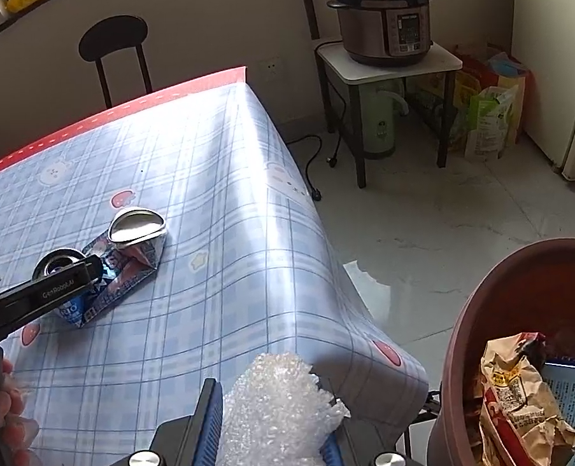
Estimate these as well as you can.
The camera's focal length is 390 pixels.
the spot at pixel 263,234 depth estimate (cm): 26
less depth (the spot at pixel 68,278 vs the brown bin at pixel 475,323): spot at pixel 68,278
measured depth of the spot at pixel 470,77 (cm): 127
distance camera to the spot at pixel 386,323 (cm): 102
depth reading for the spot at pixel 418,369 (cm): 24
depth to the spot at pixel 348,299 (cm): 27
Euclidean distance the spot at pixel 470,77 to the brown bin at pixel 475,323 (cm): 133
